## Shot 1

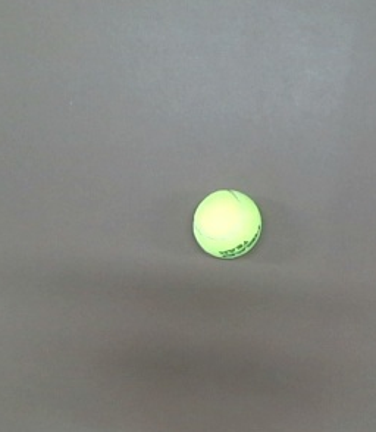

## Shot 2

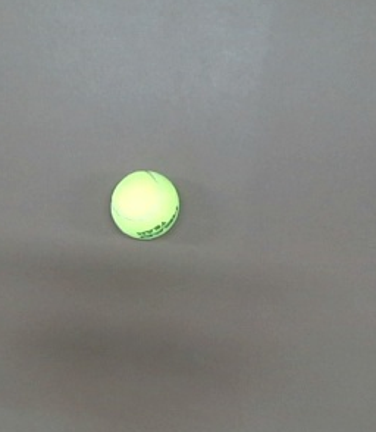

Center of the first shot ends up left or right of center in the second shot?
left

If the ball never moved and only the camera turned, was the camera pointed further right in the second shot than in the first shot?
yes

